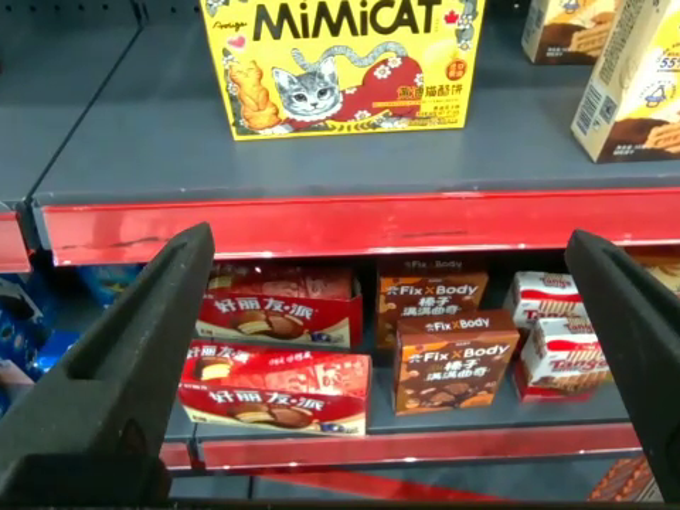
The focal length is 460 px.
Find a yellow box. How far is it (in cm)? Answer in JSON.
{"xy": [335, 64], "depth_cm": 32.1}
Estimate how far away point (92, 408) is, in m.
0.069
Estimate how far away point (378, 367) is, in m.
0.733
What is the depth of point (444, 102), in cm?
35.9
